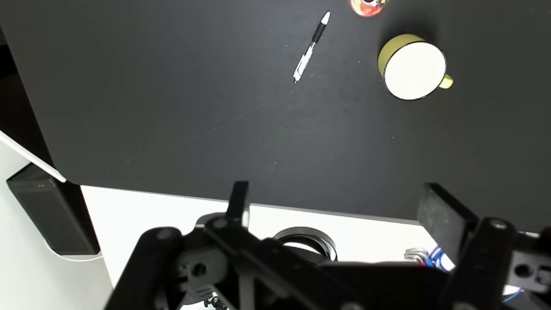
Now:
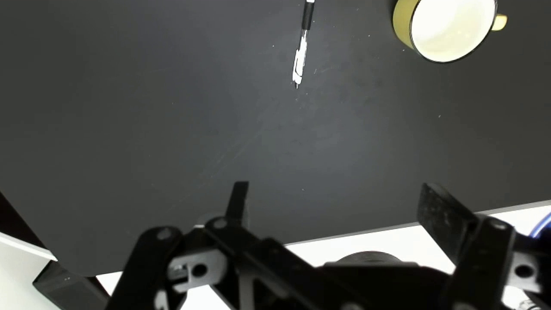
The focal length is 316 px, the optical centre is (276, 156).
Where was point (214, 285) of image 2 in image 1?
on the gripper
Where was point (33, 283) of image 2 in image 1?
[7, 180]
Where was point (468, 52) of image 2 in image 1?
[421, 97]
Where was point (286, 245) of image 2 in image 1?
[249, 204]
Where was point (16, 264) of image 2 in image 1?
out of view
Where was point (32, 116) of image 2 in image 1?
[76, 38]
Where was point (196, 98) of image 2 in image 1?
[215, 66]
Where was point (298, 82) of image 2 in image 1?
[297, 79]
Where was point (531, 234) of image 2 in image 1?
[435, 248]
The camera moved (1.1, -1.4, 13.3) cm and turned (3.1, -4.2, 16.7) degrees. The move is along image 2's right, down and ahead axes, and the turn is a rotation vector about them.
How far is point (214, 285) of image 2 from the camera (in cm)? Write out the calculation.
In image 1: it moves with the camera, so can't triangulate
Estimated depth ~ 11.5 cm
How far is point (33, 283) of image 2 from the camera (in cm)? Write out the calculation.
In image 1: (7, 180)
Lens distortion: small
Corrected for the turn = (7, 180) rotated by (-3.1, 4.2, -16.7) degrees = (61, 265)
Disparity in x = 61 - 33 = 28 px
Pixels from centre = 61 - 276 = -215 px
Depth = (focal length * move right - pixels from centre * move ahead) / disparity = (316 * 1.1 - (-215) * 13.3) / 28 = (347.6 - (-2859.5)) / 28 = 3207.1 / 28 = 114.5 cm
